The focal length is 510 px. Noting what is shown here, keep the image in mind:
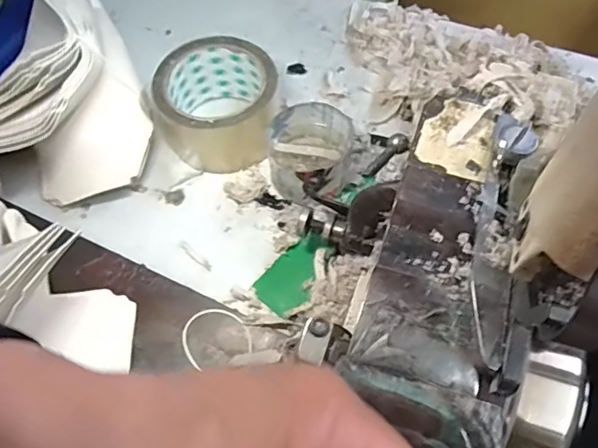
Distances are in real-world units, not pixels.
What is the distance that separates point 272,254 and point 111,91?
0.603ft

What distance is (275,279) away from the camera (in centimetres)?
40.3

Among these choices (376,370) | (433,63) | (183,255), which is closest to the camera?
(376,370)

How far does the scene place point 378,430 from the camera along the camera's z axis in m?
0.158

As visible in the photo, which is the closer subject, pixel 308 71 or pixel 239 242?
pixel 239 242

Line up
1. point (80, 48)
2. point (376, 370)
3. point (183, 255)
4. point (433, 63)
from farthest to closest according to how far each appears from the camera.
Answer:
point (433, 63), point (183, 255), point (80, 48), point (376, 370)

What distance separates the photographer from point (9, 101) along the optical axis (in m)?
0.365

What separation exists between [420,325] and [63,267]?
290 mm

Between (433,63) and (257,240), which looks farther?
(433,63)

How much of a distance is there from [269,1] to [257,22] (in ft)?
0.115

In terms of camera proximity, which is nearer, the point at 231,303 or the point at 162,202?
the point at 231,303

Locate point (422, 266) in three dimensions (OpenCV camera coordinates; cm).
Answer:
(6.3, 2.2, 25.7)

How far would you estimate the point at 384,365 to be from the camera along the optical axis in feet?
0.751

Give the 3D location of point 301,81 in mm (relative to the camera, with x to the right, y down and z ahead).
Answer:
(3, -136, 502)

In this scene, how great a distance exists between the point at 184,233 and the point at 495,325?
0.273m

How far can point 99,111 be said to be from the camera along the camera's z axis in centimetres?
42.0

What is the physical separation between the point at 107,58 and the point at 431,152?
11.16 inches

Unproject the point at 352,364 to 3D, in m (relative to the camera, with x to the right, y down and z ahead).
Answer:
(0.025, 0.065, 0.231)

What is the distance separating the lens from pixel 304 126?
17.41 inches

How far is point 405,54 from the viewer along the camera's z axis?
0.499m

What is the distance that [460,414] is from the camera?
0.220 metres

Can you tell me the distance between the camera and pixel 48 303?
37.6 cm

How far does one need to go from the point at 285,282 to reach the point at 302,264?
0.065 ft
